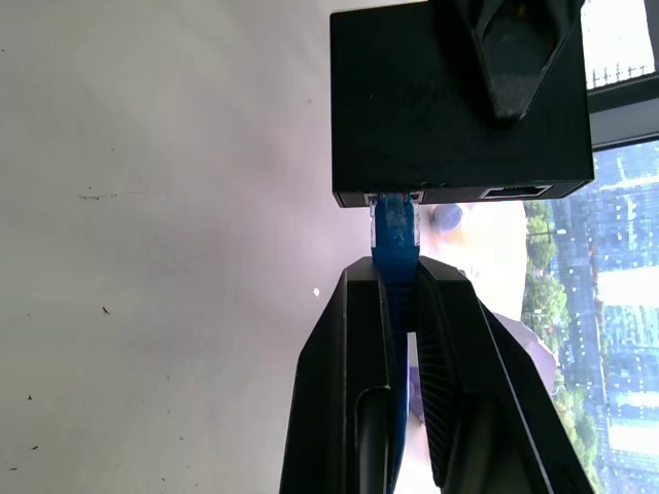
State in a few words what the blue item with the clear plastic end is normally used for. Connecting devices to a network
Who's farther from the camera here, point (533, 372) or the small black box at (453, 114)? The small black box at (453, 114)
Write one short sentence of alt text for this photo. A black gripper holds a blue cable with a clear connector against a black box, with a bright window to one side.
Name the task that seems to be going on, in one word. Plugging
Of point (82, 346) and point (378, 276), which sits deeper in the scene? Point (82, 346)
